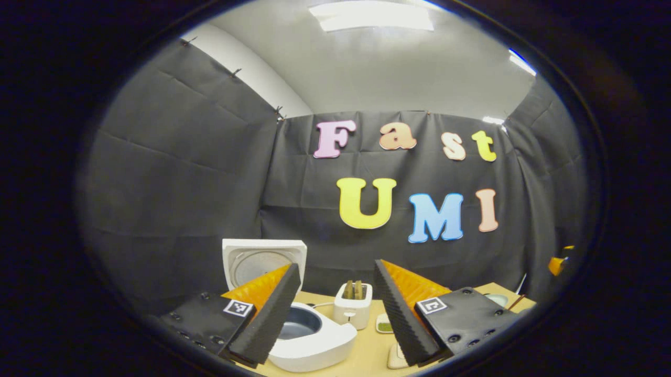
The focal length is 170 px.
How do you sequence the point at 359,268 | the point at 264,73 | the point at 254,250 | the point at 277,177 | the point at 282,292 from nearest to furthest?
the point at 282,292
the point at 254,250
the point at 359,268
the point at 277,177
the point at 264,73

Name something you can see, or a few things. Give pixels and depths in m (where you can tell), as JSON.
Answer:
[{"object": "white rice cooker", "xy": [314, 342]}, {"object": "little dish", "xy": [385, 326]}, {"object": "white toaster", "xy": [354, 309], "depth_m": 0.439}]

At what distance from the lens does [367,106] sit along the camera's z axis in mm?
2587

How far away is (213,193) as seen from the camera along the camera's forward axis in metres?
0.74

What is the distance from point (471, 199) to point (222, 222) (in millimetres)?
1485

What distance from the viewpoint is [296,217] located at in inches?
39.67

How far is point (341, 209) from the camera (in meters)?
0.96

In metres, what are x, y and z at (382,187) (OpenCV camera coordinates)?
(0.265, -0.027, 0.939)

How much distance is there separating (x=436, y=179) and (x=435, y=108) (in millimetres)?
2182

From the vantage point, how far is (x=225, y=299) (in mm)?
64

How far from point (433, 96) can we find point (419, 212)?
7.669 ft

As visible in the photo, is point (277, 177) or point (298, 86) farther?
point (298, 86)

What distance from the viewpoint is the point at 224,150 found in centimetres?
80.7

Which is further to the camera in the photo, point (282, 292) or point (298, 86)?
point (298, 86)

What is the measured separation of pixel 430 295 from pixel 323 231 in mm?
899

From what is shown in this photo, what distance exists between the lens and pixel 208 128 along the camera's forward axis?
0.68 meters

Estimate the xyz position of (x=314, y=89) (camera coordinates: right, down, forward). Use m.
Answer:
(-0.387, -2.076, 2.466)

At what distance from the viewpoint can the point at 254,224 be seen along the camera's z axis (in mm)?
1004
